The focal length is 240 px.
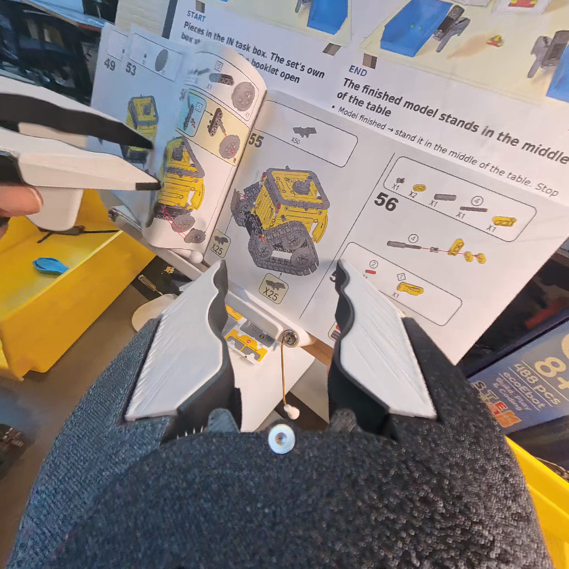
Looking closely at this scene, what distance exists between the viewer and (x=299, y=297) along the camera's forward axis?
163 millimetres

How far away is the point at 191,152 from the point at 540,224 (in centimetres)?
20.2

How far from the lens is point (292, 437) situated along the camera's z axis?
5.3 centimetres

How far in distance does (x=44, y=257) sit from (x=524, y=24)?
1.706 ft

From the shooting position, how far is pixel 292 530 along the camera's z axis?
4.0 cm

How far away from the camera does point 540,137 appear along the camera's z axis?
113mm

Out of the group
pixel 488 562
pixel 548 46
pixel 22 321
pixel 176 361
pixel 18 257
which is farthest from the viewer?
pixel 18 257

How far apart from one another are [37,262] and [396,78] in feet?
1.515

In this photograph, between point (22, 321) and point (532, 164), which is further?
point (22, 321)

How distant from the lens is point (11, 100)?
0.139 m

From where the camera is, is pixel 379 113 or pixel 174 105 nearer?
pixel 379 113

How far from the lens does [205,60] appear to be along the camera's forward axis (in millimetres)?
144

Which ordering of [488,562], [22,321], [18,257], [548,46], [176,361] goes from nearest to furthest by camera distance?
[488,562], [176,361], [548,46], [22,321], [18,257]

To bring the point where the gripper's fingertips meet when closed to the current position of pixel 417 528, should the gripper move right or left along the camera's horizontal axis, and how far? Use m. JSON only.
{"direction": "right", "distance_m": 0.022}

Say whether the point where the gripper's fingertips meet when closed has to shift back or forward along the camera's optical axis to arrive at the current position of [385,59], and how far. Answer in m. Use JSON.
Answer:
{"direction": "back", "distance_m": 0.021}

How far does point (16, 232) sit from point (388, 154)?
516mm

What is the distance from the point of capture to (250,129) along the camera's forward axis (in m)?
0.162

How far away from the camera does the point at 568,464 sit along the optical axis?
0.726 ft

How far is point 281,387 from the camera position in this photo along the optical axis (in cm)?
30.1

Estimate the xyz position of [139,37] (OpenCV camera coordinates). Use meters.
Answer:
(-0.114, -0.194, 0.188)

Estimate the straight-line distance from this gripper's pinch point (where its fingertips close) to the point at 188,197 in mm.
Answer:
87

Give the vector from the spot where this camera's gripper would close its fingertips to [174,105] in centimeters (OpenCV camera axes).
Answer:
(-7.6, -10.9, 1.3)

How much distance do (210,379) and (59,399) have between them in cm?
28.8

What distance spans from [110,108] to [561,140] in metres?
0.311

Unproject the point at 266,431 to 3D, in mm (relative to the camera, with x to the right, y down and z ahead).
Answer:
(-4, 33, 53)

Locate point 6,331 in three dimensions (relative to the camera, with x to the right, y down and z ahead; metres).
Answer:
(-0.224, 0.038, 0.192)

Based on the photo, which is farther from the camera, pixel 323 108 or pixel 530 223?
pixel 323 108
